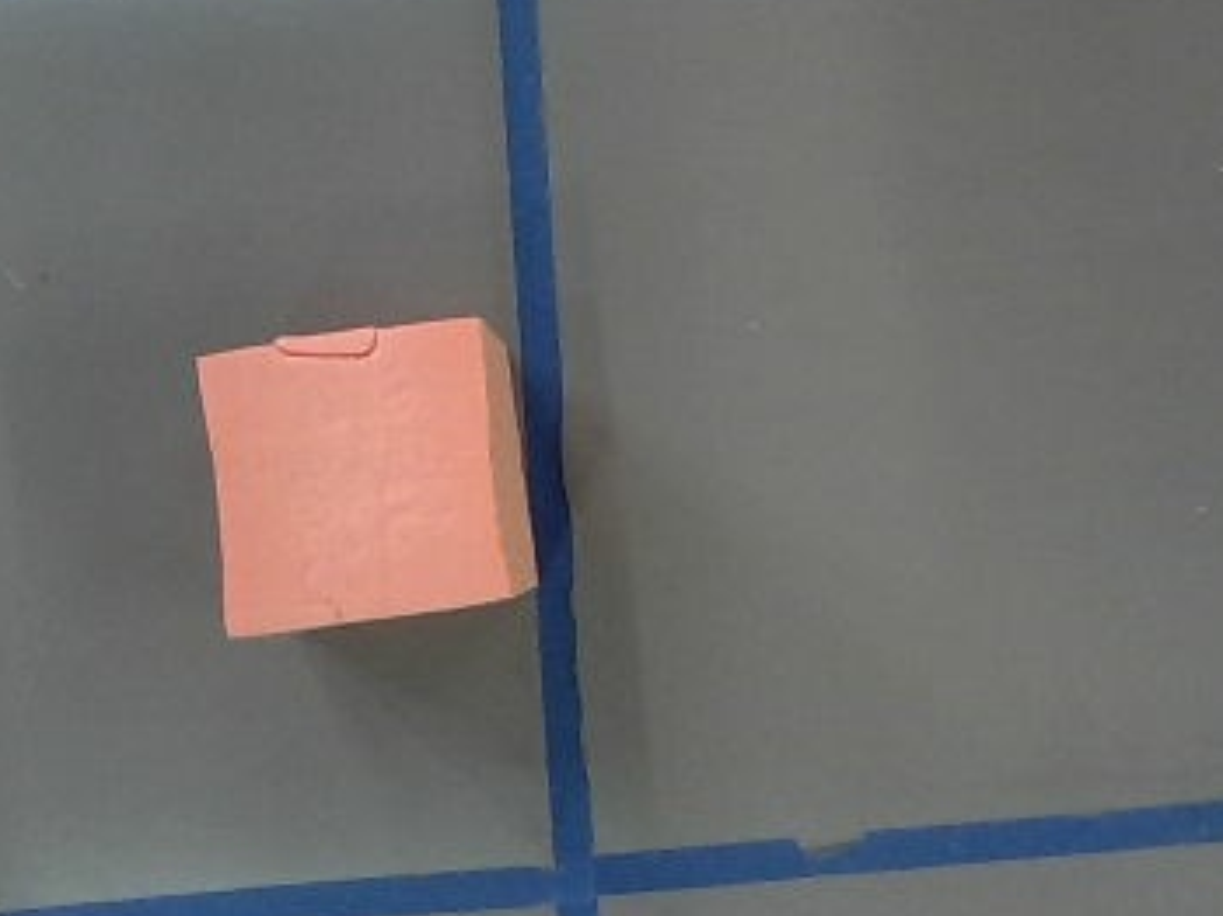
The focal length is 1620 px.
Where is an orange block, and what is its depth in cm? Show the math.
Pixel: (361, 445)
Endpoints: (350, 330), (383, 618)
Span in the image = √((383 − 350)² + (618 − 330)²) = 290 px
Physical span ≈ 6.1 cm
Distance = focal length × physical span / span in the image = 1620 × 6.1 / 290 = 34.1 cm
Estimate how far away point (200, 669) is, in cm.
39.6
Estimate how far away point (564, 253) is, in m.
0.40
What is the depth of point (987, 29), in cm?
40.8
